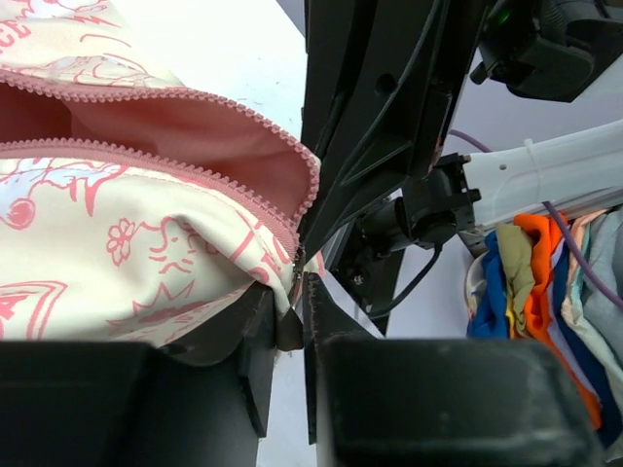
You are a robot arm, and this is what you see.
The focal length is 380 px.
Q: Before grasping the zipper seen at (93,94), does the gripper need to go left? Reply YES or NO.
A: YES
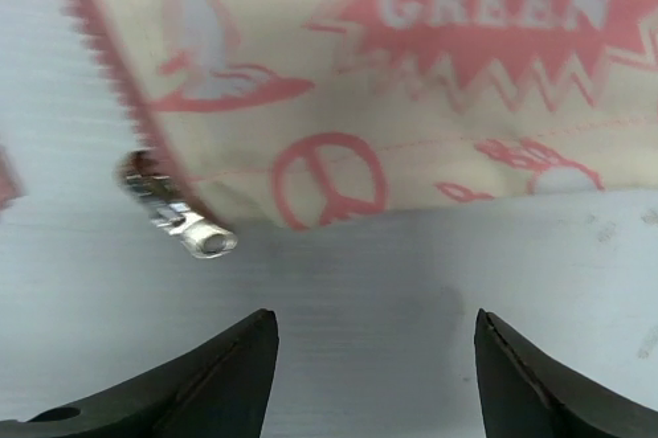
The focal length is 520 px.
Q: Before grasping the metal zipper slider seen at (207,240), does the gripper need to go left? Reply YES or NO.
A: YES
